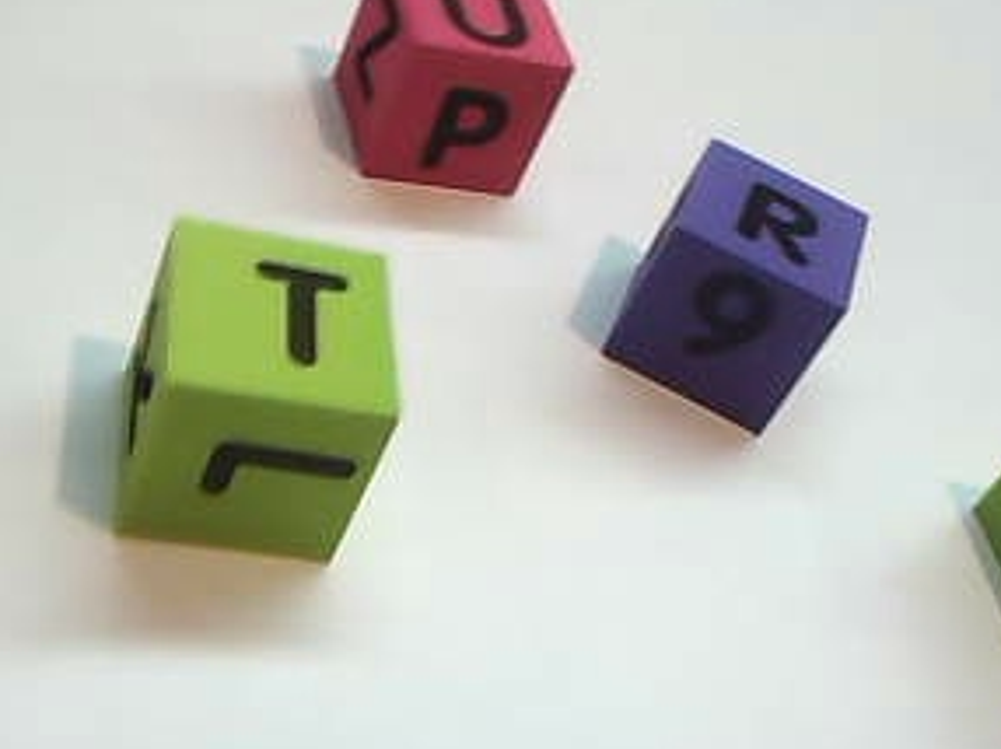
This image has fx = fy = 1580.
Prompt: what depth is the purple block located at (736,295) at
Measure in centimeters. Tell me briefly.
Response: About 42.4 cm.

Prompt: Hey, how wide's the purple block located at (736,295) in centimeters? Tell me briefly.
Response: 5.2 cm wide.

Prompt: Who's closer to the camera, the lime green block located at (264,372) or the red block located at (456,64)? Answer in a sentence.
Response: The lime green block is closer to the camera.

